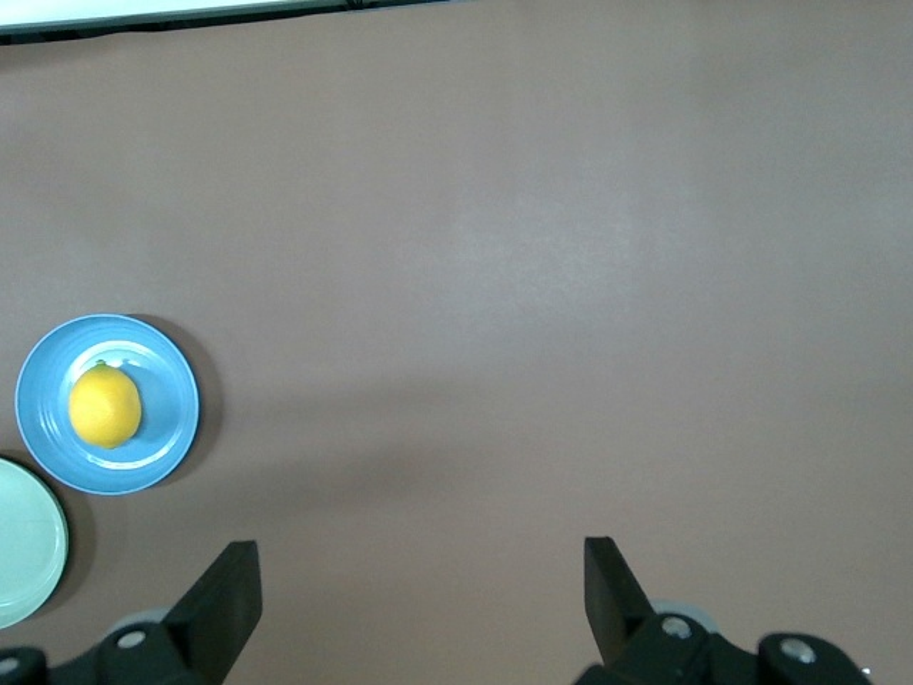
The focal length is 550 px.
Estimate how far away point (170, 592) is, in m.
0.632
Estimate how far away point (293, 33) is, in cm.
59.5
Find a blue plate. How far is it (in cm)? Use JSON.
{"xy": [167, 428], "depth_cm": 61.3}
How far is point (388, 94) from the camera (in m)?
0.599
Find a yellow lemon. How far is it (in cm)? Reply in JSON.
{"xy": [107, 407], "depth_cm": 55.8}
